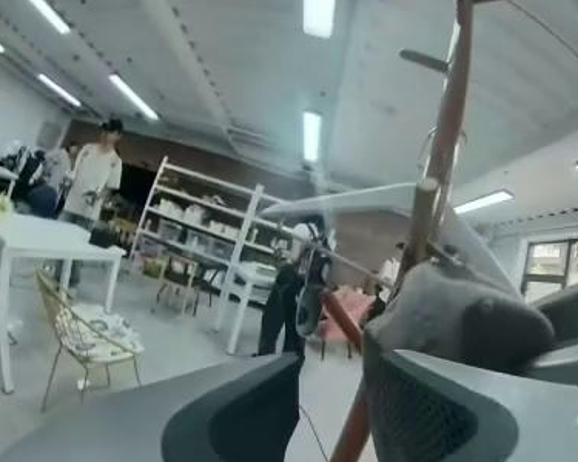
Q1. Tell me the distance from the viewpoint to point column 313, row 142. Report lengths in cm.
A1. 288.2 cm

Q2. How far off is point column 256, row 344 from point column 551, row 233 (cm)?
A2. 508.0 cm

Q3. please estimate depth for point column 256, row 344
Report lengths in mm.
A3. 2621 mm

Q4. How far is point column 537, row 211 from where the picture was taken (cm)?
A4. 251.9 cm

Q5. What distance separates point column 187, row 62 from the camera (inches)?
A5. 98.6 in

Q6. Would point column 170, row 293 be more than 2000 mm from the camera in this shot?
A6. Yes

